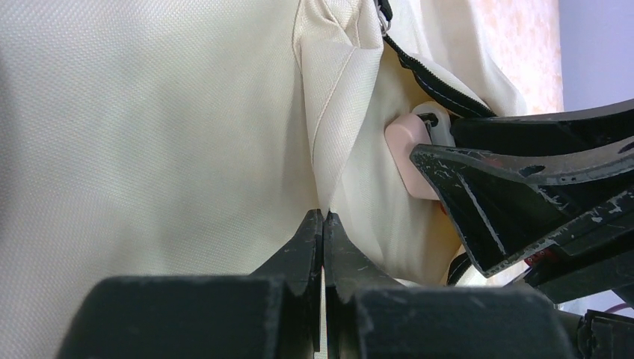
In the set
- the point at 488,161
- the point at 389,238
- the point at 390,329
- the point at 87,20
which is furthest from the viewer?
the point at 389,238

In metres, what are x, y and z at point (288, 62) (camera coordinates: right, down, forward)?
(-0.017, -0.057, 0.158)

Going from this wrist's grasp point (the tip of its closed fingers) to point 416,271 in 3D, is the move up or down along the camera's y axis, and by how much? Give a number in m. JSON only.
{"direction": "down", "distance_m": 0.044}

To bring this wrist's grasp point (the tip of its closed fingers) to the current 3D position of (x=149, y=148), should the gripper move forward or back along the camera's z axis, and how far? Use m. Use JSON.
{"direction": "back", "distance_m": 0.025}

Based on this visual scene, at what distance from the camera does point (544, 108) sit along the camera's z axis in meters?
0.569

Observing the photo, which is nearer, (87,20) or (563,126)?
(87,20)

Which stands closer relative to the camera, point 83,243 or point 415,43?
point 83,243

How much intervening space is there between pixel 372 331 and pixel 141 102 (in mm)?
124

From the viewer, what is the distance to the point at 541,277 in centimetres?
14.3

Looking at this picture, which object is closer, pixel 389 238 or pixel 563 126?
pixel 563 126

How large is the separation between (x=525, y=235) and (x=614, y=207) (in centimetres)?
4.2

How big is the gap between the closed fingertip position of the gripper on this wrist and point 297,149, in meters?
0.039

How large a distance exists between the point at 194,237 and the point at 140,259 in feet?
0.070

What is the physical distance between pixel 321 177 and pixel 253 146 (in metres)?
0.037

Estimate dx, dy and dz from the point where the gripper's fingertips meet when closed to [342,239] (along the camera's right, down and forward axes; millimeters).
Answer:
(7, 1, -42)

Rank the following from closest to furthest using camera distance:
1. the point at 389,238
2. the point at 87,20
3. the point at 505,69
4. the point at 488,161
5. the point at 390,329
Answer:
the point at 390,329
the point at 87,20
the point at 488,161
the point at 389,238
the point at 505,69

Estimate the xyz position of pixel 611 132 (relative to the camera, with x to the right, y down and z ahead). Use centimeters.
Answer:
(12.8, -2.1, 14.1)

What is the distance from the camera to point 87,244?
0.111 meters

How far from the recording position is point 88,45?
10.9 cm

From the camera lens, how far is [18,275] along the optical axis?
3.93 inches

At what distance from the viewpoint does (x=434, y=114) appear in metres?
0.199

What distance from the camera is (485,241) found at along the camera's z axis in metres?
0.164

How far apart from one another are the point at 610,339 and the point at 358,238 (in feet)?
1.386

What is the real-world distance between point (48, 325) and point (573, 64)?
2.809 ft

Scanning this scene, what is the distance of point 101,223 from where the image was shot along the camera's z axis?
11.4cm

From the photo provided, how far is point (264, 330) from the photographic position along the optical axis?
0.031m

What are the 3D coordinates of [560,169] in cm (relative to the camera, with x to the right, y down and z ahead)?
(8.6, -0.4, 11.6)
